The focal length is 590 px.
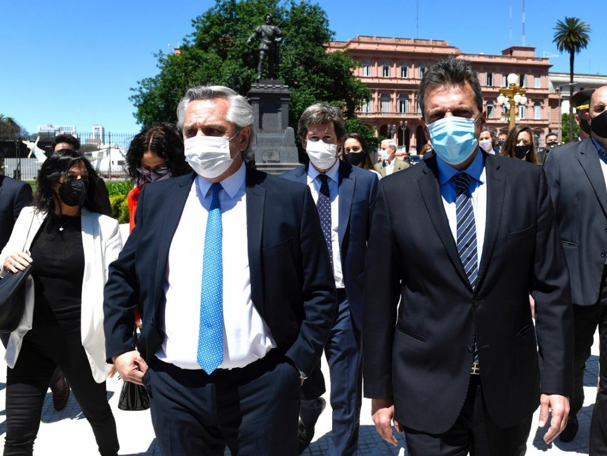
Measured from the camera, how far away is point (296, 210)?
2506mm

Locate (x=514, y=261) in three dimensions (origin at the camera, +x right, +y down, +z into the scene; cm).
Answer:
(79, 12, 218)

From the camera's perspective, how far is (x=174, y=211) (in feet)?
8.10

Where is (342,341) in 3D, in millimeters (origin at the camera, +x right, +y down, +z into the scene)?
(253, 734, 3803)

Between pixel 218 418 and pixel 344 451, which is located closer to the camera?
pixel 218 418

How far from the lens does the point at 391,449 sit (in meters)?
4.08

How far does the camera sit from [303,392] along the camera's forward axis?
258cm

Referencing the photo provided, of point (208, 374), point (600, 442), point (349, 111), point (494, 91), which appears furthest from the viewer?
point (494, 91)

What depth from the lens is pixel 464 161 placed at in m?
2.36

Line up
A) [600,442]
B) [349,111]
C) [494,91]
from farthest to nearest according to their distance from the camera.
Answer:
[494,91]
[349,111]
[600,442]

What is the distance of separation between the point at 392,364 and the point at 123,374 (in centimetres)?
112

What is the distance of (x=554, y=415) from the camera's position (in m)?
2.15

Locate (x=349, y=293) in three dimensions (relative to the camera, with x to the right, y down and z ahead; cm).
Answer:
(30, 43, 386)

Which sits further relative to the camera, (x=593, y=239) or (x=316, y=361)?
(x=593, y=239)

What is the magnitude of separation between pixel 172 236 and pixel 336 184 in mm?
1974

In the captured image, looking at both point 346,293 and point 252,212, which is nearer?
point 252,212

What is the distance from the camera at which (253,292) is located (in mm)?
2318

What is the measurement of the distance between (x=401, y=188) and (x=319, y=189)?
193 centimetres

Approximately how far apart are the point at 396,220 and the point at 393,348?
51 centimetres

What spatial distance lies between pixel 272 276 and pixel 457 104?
1008 mm

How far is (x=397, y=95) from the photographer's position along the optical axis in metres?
71.0

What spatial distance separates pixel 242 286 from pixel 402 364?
70 centimetres

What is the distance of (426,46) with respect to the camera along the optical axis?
7200 centimetres
